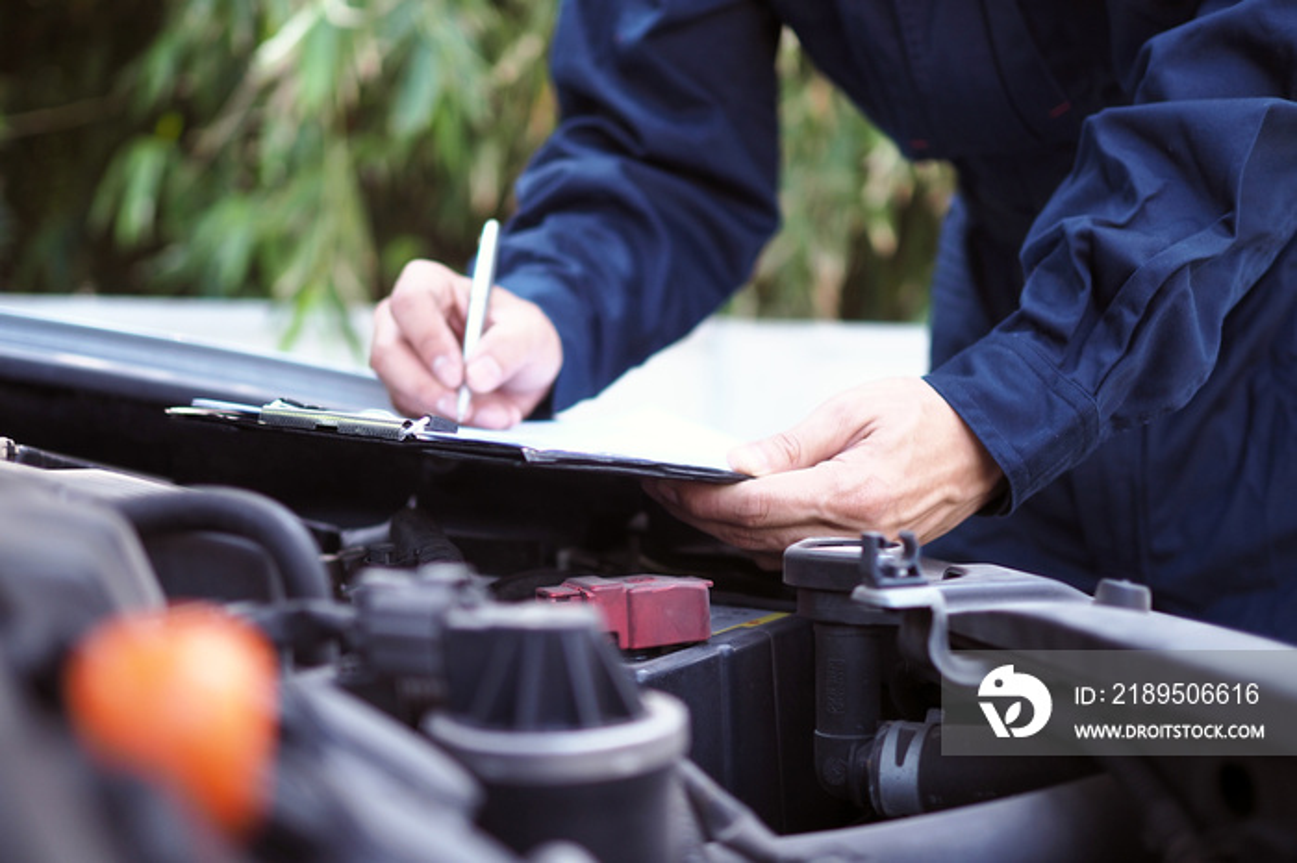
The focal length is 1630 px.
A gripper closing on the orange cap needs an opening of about 2.5 inches.
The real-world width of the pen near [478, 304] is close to 0.5 inches.
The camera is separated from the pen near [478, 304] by 40.9 inches.
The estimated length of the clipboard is 10.6 inches.
